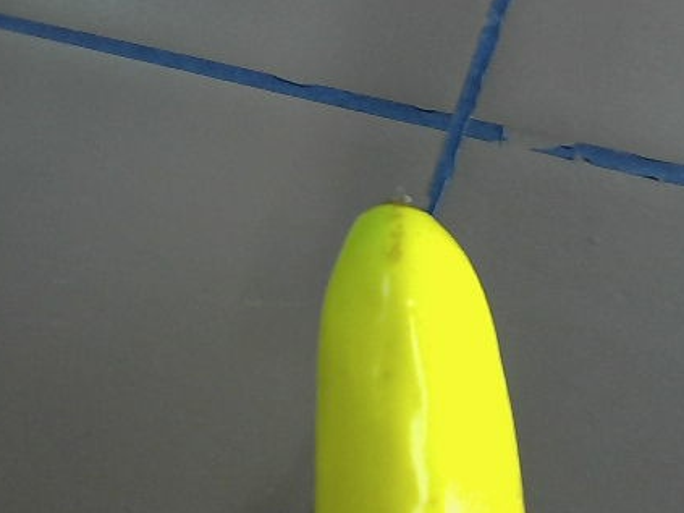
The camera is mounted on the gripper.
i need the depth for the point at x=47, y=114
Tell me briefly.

It's 467 mm away.

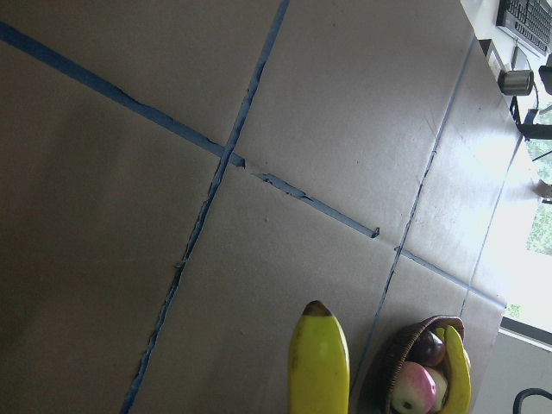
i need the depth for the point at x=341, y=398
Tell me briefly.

It's 193 mm away.

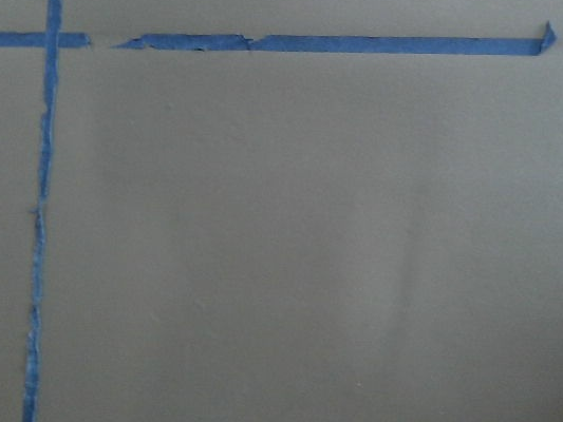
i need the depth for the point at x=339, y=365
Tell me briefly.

It's 298 mm away.

